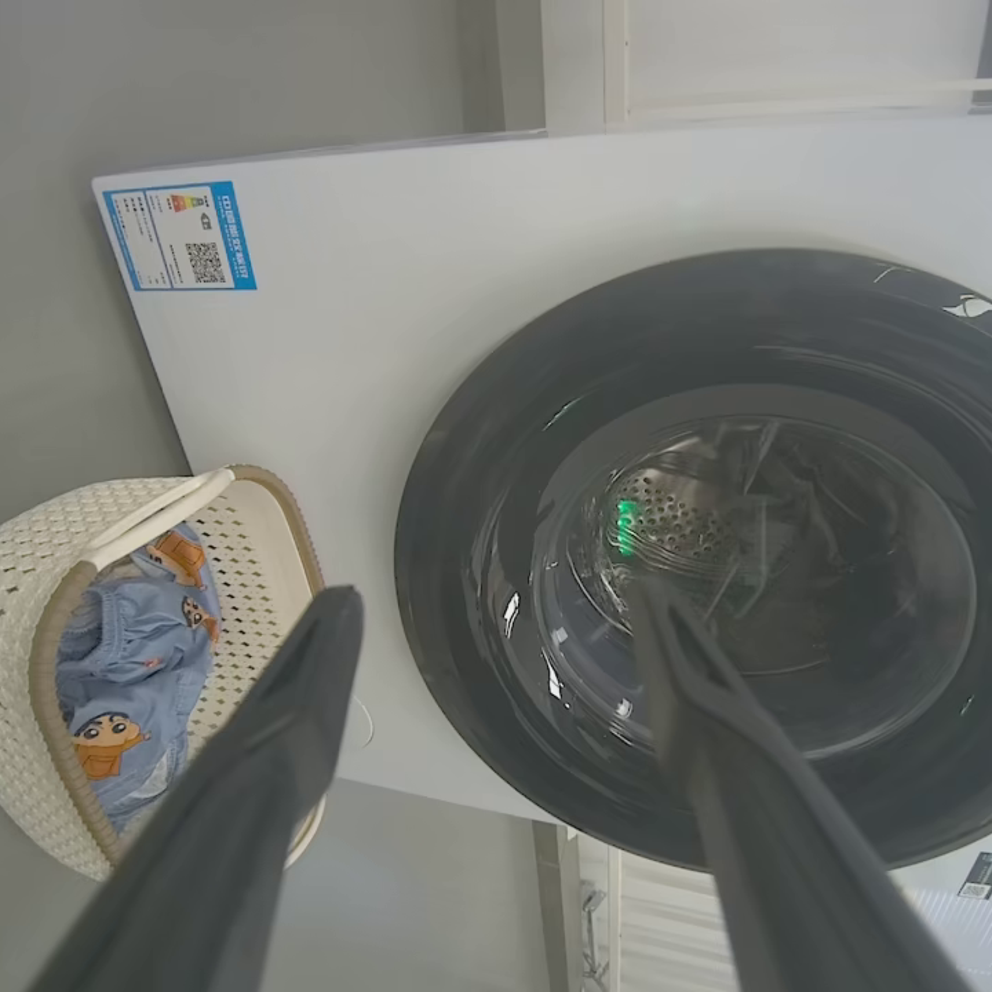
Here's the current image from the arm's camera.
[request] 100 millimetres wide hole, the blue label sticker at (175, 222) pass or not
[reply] Yes.
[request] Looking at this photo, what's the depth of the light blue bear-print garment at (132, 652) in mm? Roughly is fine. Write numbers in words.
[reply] Four hundred thirty-five millimetres.
